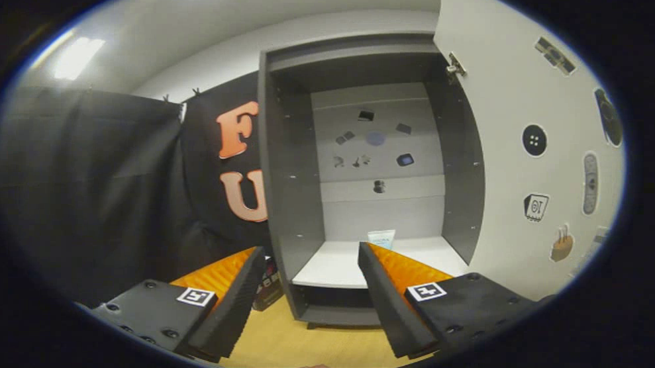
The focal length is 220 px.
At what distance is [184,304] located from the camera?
58mm

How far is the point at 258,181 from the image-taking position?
915 mm

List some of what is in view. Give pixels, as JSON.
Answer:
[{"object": "white shelf", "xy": [338, 263]}, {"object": "small dark box", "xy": [268, 289]}, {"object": "black cloth wall", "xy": [93, 194]}, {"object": "cabinet", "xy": [291, 194]}, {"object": "metal hinge", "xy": [454, 67]}]

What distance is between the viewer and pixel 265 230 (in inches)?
37.14

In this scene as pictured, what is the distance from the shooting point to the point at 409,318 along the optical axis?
64 millimetres

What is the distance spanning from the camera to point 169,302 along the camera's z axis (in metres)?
0.06

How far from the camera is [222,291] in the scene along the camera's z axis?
3.18 inches
